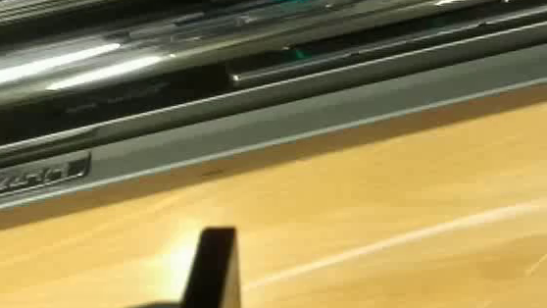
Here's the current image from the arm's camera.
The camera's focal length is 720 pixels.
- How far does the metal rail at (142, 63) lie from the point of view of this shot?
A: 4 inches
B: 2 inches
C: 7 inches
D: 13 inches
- D: 13 inches
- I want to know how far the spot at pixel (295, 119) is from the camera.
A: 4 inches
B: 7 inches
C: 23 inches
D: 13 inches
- D: 13 inches
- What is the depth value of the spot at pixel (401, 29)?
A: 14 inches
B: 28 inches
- A: 14 inches
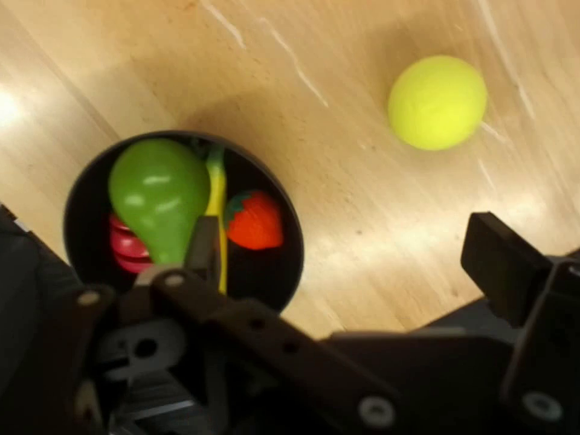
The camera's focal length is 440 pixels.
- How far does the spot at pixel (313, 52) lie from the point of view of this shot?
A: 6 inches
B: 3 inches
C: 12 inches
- C: 12 inches
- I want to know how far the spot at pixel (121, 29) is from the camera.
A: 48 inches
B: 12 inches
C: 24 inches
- B: 12 inches
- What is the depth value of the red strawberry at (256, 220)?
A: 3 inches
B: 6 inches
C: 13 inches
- C: 13 inches
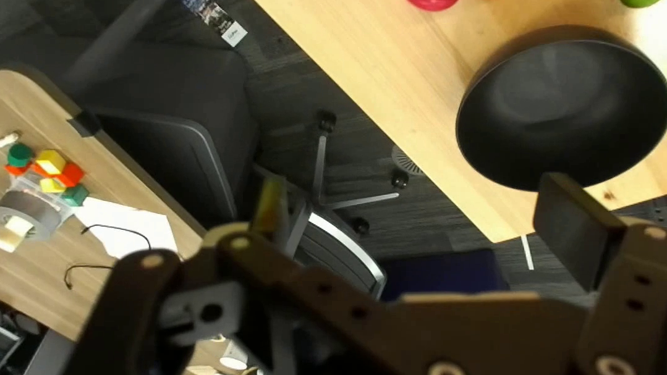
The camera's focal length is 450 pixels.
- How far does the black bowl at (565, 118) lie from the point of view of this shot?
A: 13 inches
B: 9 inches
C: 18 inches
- C: 18 inches
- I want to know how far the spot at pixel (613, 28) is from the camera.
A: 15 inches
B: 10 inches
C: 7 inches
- A: 15 inches
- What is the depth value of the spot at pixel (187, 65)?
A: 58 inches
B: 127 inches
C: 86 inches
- A: 58 inches
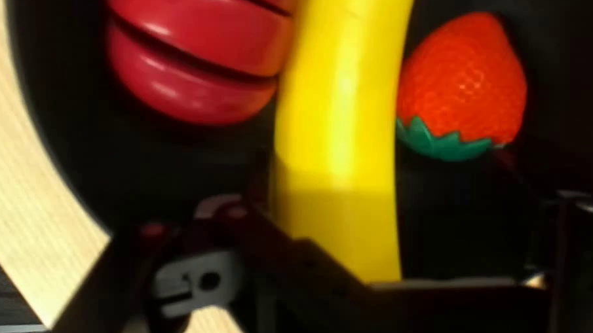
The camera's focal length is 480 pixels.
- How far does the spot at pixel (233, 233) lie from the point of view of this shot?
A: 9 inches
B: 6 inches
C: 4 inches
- C: 4 inches
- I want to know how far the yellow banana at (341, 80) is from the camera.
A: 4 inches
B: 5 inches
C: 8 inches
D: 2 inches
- B: 5 inches
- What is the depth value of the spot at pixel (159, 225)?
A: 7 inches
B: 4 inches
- B: 4 inches
